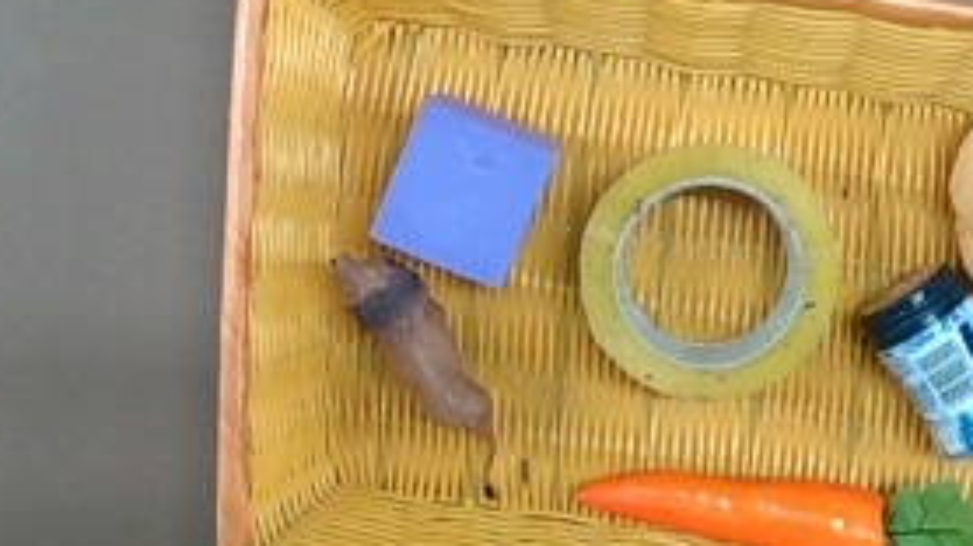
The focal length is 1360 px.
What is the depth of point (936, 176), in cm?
61.5
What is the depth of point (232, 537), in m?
0.58
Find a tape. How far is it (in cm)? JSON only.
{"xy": [778, 344], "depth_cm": 59.0}
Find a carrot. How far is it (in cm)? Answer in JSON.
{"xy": [824, 523], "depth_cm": 61.4}
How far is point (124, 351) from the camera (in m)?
0.64
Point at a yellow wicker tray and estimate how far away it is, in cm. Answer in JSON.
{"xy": [351, 502], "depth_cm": 63.1}
